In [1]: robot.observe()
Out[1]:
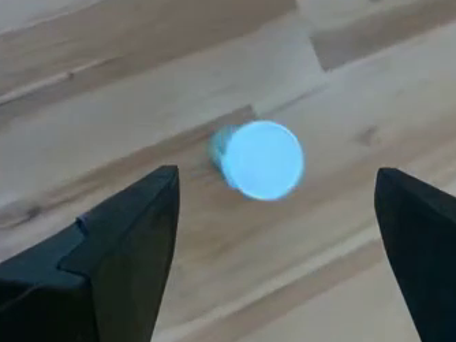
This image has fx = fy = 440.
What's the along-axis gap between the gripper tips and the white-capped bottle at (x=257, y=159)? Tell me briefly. To be level with the white-capped bottle at (x=257, y=159), the gripper must still advance 3.9 centimeters.
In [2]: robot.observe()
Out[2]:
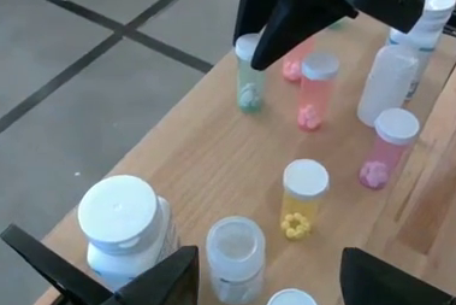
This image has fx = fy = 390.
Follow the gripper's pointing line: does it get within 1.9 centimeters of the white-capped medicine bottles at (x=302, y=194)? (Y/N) N
